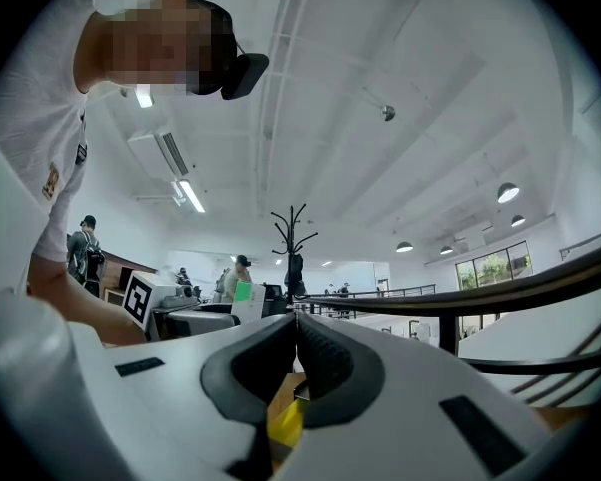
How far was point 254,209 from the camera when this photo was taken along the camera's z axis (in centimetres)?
528.3

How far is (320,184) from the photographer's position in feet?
14.812

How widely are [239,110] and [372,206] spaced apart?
5.262 meters

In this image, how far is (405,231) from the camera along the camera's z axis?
695.3 centimetres

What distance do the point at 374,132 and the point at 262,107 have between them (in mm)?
2487

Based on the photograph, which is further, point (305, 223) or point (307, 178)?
point (305, 223)

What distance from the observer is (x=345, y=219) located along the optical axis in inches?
249.38

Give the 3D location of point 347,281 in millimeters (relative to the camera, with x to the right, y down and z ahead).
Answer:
(2152, 1878, 6668)

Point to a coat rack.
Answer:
[292,244]

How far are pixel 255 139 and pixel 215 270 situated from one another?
5313mm

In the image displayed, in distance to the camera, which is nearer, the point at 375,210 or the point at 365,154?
the point at 365,154

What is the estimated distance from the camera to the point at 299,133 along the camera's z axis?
9.635 ft

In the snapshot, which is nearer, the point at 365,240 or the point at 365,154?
the point at 365,154

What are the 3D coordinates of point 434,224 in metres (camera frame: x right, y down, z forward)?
(6.741, -0.766, 6.204)

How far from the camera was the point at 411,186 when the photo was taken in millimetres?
4350

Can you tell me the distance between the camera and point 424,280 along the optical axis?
7.063 m

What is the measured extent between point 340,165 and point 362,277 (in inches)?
202.14

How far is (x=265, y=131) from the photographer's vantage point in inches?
107.80
